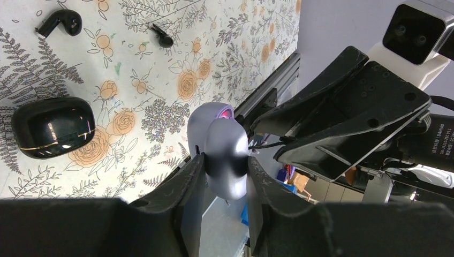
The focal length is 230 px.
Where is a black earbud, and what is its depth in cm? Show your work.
Location: (166, 41)
Edges: (151, 27), (170, 46)
Apparent span = sqrt((170 - 151)**2 + (46 - 27)**2) = 27 px
True span ~ 2.7 cm
Depth = focal length * true span / apparent span = 230 * 2.7 / 27 = 23.0 cm
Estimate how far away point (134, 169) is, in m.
0.277
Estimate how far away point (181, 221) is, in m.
0.063
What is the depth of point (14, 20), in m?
0.153
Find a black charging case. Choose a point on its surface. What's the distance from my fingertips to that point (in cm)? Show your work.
Where the fingertips would meet: pixel (224, 160), depth ~ 14.9 cm
Black charging case: pixel (52, 122), depth ~ 16.8 cm
Ahead = object depth - fingertip depth = 16.8 - 14.9 = 1.9 cm
Right of the fingertips ~ -12.7 cm
Down from the fingertips ~ -2.5 cm
Total distance = sqrt(ahead**2 + right**2 + down**2) = sqrt(1.9**2 + (-12.7)**2 + (-2.5)**2) = 13.1 cm
